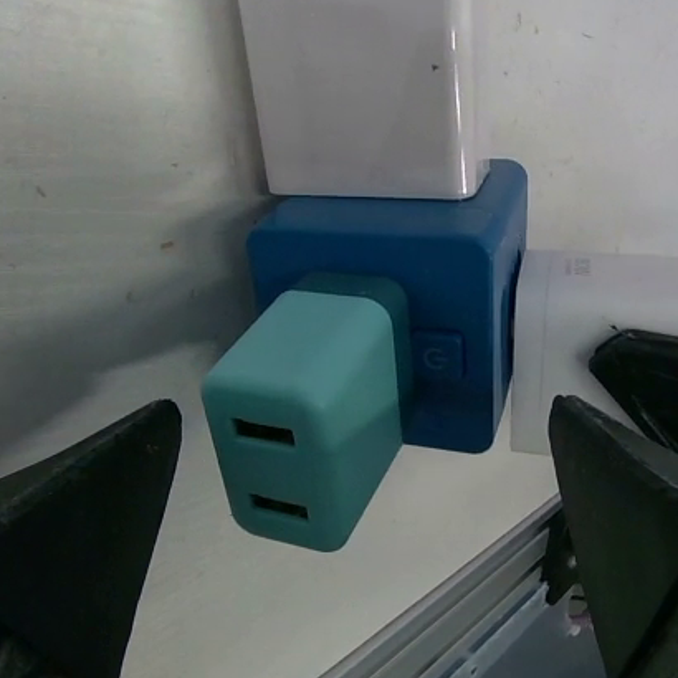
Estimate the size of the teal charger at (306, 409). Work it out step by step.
Physical size ≈ 5.6 cm
Opposite edges: (306, 276), (306, 546)
Size in pixels = 546 - 276 = 270 px
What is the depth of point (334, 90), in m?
0.15
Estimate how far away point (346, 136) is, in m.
0.15
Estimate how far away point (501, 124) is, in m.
0.26
